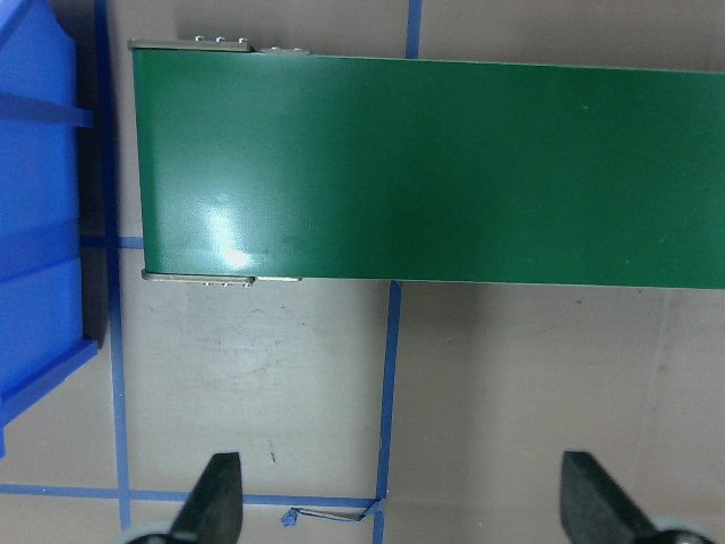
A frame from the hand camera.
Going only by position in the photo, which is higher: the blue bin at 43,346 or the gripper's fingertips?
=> the blue bin at 43,346
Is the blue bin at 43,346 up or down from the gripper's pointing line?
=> down
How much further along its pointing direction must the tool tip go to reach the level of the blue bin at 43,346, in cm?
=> 22.6
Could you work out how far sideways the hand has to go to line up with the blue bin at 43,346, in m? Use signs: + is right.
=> -0.253
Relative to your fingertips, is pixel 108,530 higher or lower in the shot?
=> lower
